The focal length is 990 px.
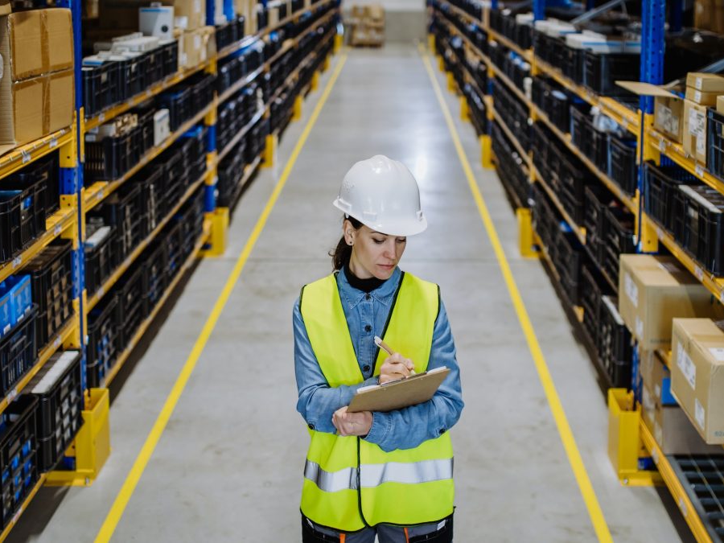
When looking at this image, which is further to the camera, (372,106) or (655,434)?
(372,106)

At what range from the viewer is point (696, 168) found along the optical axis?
14.2 ft

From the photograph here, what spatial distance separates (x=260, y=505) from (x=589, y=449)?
191cm

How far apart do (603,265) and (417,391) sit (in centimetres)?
390

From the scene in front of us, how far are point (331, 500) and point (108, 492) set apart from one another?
263cm

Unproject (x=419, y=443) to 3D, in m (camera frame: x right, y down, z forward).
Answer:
(0.16, 0.49, 2.82)

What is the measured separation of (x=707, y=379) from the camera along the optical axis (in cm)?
383

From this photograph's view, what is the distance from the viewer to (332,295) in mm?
2890

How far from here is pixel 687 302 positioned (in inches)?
183

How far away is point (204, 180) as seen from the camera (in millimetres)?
9405

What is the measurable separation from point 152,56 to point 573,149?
316cm

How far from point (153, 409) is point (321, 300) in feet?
11.6

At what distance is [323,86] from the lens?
22214 millimetres

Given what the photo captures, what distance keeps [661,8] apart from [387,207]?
2903mm

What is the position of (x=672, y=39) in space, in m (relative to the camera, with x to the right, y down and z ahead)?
(2.25, -1.67, 7.13)

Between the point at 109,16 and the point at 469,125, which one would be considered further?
the point at 469,125

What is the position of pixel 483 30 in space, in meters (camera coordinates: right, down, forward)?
(1.90, -3.75, 15.44)

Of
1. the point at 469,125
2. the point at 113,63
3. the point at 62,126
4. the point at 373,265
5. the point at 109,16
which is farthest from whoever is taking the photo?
the point at 469,125

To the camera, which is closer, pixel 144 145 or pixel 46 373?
pixel 46 373

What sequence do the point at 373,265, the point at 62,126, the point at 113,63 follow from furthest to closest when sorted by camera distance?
the point at 113,63
the point at 62,126
the point at 373,265

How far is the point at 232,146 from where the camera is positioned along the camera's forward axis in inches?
418

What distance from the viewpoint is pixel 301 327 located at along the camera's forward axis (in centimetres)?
291

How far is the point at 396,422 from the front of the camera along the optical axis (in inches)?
108
